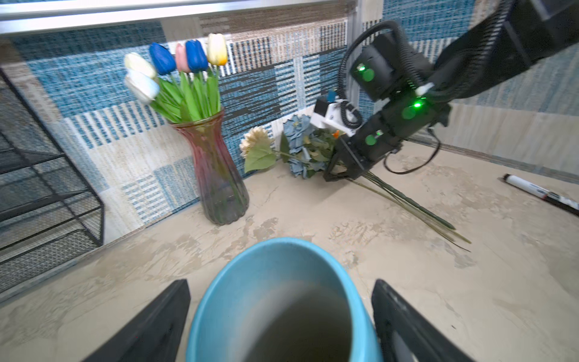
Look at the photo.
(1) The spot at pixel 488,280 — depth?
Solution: 276 millimetres
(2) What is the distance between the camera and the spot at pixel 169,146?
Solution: 469 millimetres
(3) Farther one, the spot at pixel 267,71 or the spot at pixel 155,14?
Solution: the spot at pixel 267,71
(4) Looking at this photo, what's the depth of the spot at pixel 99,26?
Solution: 329 millimetres
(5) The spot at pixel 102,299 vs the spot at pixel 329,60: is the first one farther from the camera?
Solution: no
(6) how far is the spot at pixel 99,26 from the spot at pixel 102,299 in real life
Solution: 419 millimetres
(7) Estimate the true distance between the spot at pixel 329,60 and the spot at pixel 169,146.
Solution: 551 millimetres
